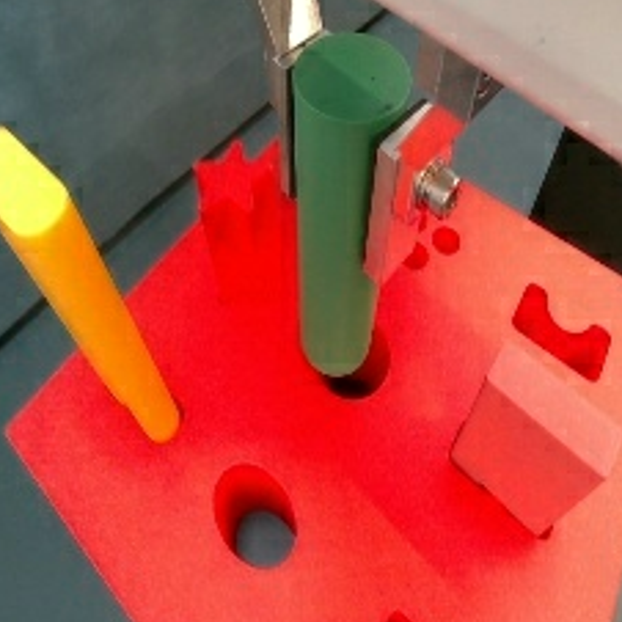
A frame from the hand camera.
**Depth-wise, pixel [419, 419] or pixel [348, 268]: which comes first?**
pixel [348, 268]

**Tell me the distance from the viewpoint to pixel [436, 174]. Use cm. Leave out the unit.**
11.0

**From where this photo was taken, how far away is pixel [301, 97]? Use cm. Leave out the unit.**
11.6

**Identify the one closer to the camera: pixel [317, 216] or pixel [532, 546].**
pixel [317, 216]

